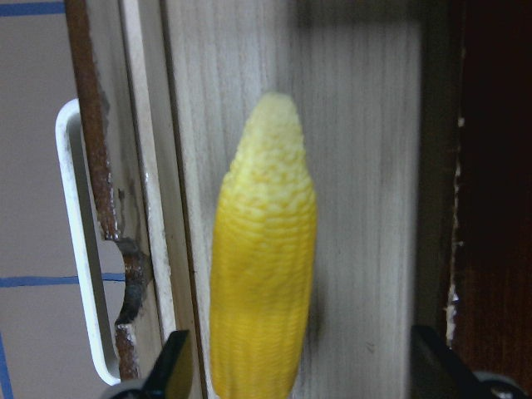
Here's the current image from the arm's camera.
- Report the horizontal and vertical correction that brings the gripper in line with the corn.
Options: 0.014 m to the left, 0.052 m down | 0.014 m to the left, 0.052 m up
- 0.014 m to the left, 0.052 m up
